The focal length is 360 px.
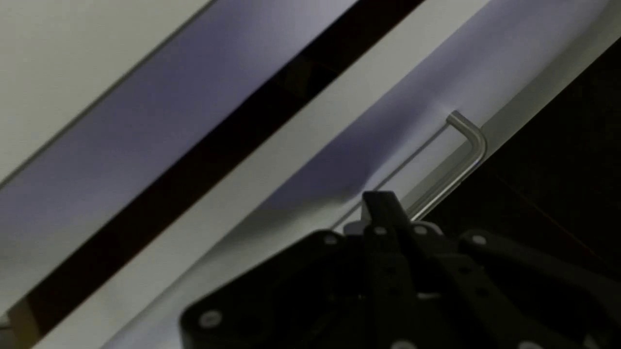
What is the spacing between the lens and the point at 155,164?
0.123 metres

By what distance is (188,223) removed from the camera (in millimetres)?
127

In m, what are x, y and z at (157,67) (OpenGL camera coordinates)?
(-0.043, 0.030, -0.100)

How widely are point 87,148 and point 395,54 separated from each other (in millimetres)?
106

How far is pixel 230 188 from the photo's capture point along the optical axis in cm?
12.7

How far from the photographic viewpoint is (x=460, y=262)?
10.1 centimetres

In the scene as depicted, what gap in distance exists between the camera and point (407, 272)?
0.315ft

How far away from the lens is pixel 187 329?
8.0 cm

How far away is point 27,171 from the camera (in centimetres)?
9.7

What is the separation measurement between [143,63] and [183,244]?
6.4 cm

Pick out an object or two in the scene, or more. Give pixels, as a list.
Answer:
- metal handle (447,182)

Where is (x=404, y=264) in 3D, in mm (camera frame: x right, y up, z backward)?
(26, -25, -100)

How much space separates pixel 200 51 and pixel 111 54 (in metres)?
0.023

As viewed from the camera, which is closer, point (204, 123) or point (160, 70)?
point (160, 70)

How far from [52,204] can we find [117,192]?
0.72 inches

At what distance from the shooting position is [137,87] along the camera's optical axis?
10.0 cm

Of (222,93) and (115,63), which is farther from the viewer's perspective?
(222,93)
